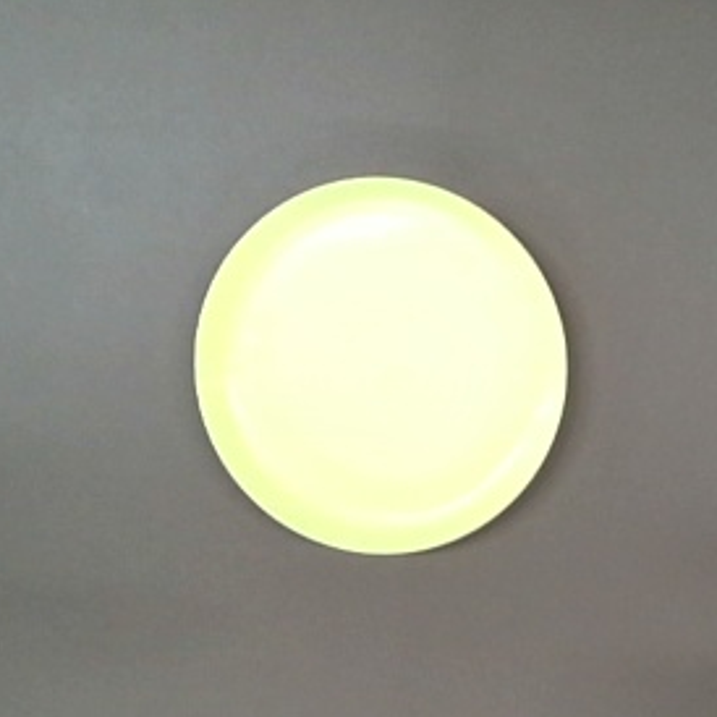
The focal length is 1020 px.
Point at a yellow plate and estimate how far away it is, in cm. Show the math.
Location: (380, 331)
Edge pixels: (248, 232), (515, 499)
Apparent size = √((515 - 248)² + (499 - 232)²) = 378 px
True size ≈ 18.6 cm
Distance from the camera = focal length · true size / apparent size = 1020 · 18.6 / 378 = 50.2 cm
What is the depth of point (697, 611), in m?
0.527
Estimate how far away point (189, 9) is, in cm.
49.6
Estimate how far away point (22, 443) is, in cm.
53.9
